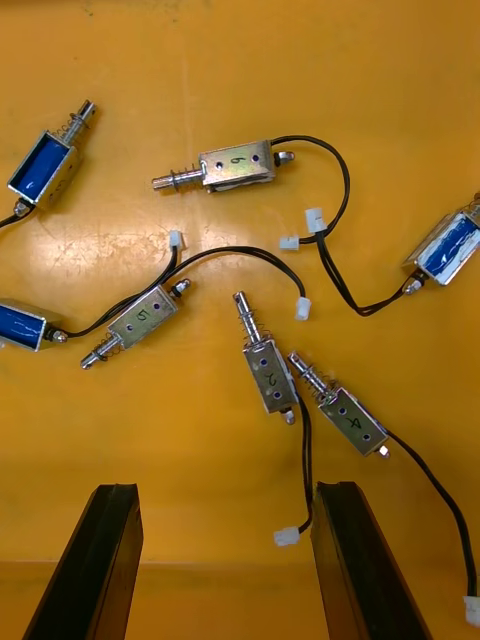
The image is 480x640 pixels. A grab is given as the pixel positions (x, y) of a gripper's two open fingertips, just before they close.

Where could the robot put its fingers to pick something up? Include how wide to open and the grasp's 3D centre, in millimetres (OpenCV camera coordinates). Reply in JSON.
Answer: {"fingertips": [[216, 131], [230, 214]], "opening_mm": 36, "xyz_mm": [-3, -60, 171]}

